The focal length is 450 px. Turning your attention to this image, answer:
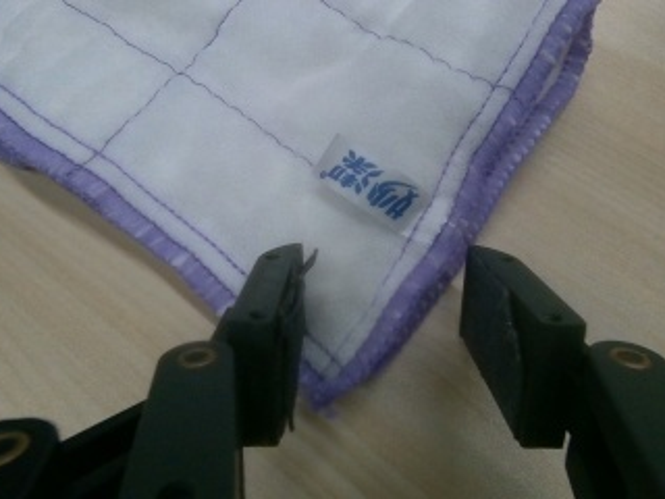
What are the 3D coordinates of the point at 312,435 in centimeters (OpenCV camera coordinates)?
(-0.4, 4.3, 10.4)

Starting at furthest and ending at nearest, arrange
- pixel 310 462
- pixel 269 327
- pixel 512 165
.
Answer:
1. pixel 512 165
2. pixel 310 462
3. pixel 269 327

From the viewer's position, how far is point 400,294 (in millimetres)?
111

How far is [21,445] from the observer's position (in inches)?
2.09

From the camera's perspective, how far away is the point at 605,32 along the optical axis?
13.9 centimetres

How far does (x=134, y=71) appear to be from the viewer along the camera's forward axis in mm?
138

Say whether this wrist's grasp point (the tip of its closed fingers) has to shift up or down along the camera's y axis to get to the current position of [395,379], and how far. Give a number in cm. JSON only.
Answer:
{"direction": "down", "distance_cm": 2.5}

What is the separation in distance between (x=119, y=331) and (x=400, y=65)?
0.349ft

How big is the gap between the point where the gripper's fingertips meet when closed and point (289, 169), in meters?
0.039

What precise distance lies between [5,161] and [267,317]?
0.365 ft

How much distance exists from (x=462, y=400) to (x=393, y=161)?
6.3cm

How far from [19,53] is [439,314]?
15.0cm

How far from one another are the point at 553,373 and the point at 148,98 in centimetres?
12.8

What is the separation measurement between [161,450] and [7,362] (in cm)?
8.9

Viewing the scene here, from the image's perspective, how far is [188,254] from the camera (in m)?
0.119

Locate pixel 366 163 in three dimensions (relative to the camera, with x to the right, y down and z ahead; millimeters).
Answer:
(9, -23, 123)

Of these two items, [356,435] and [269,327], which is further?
[356,435]

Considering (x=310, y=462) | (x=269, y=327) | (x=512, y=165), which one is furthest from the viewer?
(x=512, y=165)

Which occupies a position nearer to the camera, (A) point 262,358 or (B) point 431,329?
(A) point 262,358

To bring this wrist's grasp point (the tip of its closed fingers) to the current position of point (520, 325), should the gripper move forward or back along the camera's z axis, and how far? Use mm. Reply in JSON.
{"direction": "back", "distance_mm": 41}

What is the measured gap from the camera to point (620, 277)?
0.113m

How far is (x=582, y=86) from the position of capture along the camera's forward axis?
0.133 metres

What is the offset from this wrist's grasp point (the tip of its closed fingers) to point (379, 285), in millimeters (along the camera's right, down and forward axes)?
(0, 3, 0)

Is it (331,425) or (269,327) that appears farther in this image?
(331,425)

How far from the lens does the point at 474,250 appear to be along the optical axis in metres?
0.091

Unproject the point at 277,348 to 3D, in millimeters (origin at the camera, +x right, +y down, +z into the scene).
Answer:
(-9, 16, 71)

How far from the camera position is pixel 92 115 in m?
0.134
